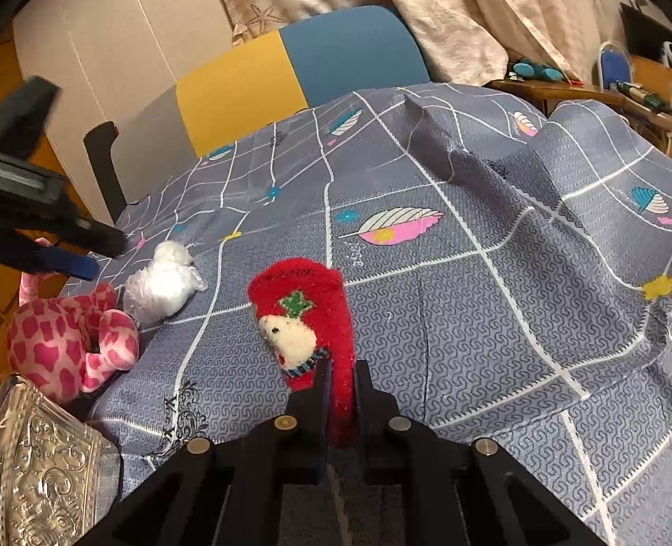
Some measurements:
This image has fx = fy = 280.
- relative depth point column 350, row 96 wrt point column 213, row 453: 46.3 cm
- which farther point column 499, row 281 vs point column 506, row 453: Point column 499, row 281
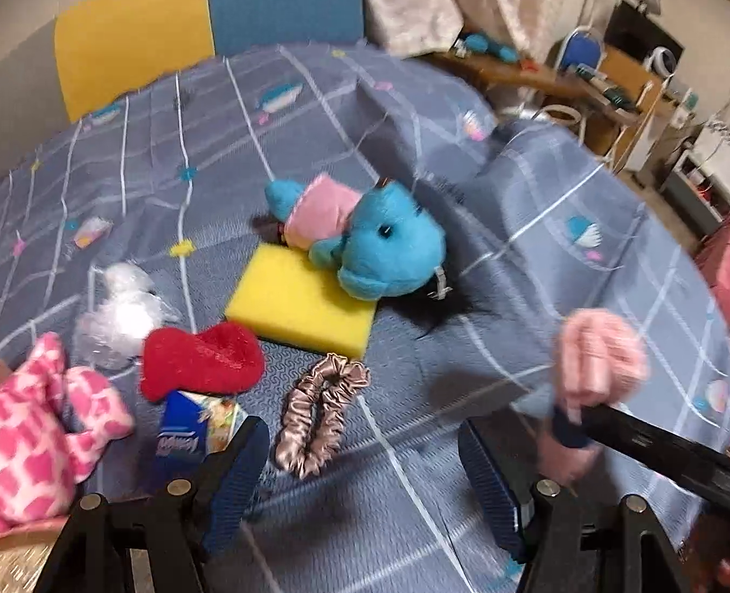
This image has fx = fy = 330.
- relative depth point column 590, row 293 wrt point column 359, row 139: -9.7 cm
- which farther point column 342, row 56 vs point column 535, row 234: Point column 342, row 56
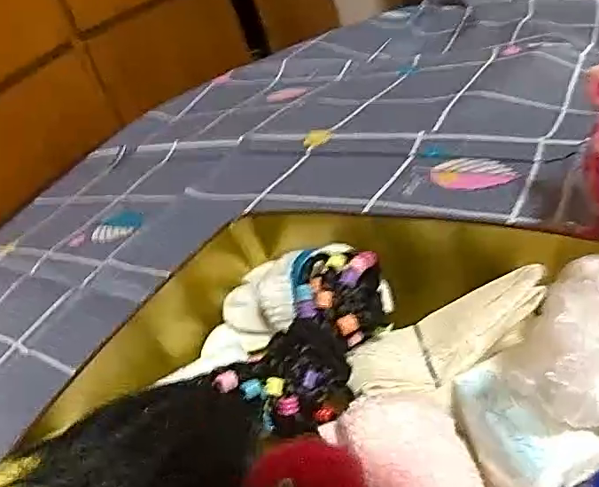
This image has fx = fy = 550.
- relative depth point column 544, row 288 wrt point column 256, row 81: -54.6 cm
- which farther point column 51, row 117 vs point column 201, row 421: Point column 51, row 117
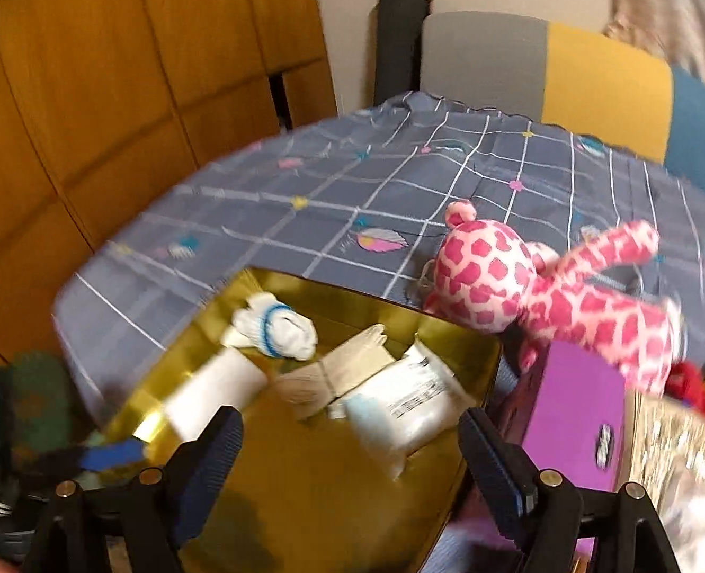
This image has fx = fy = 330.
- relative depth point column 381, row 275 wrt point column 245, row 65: -47.1 cm
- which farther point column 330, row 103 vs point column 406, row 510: Point column 330, row 103
